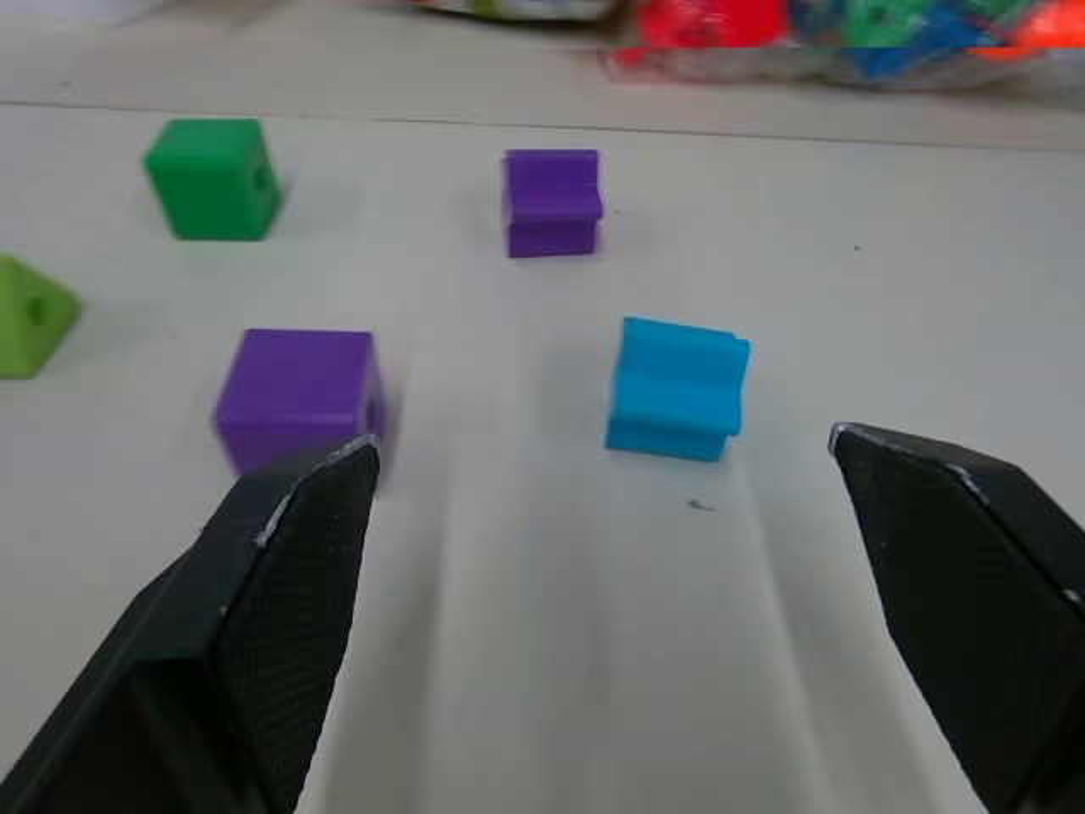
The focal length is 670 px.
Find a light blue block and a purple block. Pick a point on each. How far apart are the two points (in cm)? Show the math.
Light blue block: pixel (677, 389), depth ≈ 16.1 cm
Purple block: pixel (299, 395), depth ≈ 14.1 cm
Offset across the image ≈ 8.4 cm
Depth offset = 16.1 − 14.1 = 2.0 cm
Distance = √(offset across the image² + depth offset²) = √(8.4² + 2.0²) = 8.6 cm
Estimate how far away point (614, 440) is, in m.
0.169
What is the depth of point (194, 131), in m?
0.224
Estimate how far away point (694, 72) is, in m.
0.372
